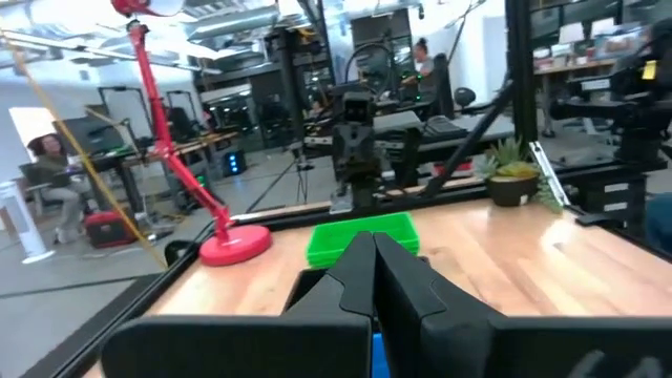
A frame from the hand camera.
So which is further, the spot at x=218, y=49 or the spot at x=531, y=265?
Looks like the spot at x=218, y=49.
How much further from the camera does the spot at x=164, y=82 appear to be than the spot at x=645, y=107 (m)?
The spot at x=164, y=82 is farther by 4.22m.
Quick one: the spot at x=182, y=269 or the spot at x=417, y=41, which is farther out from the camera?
The spot at x=417, y=41 is the more distant one.
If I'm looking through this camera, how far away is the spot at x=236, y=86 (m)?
5.12m from the camera.
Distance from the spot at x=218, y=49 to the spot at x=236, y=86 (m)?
roughly 0.57m
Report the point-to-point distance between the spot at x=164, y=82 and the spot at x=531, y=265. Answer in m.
Roughly 5.51m.
